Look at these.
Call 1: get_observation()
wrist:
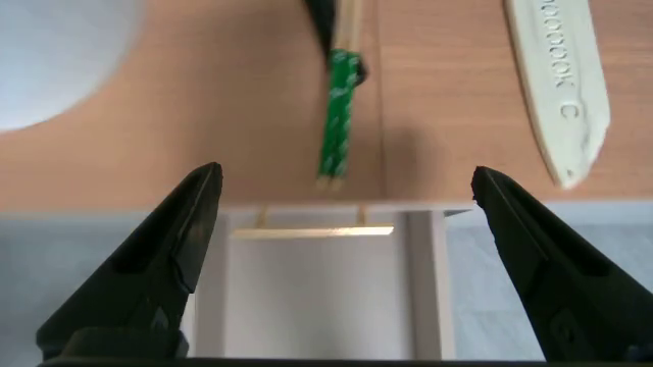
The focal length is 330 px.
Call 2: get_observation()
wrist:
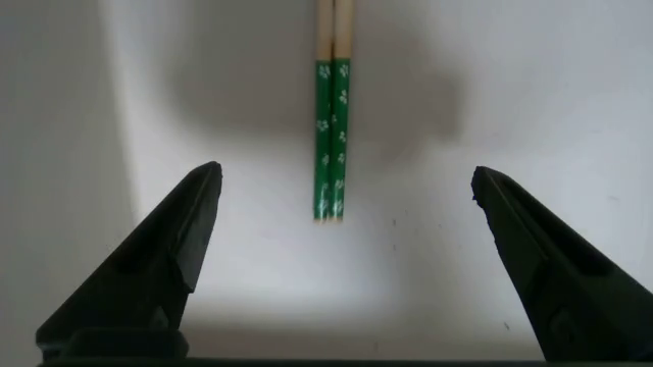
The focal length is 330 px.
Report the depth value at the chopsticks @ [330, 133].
0.147 metres
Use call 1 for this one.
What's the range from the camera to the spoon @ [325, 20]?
0.200 metres
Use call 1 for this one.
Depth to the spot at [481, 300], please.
0.852 metres
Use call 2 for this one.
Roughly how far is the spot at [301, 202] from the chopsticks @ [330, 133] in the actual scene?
0.037 metres
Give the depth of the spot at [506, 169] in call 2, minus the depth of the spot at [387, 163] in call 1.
-0.039 metres
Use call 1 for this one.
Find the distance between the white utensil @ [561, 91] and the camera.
0.191 metres
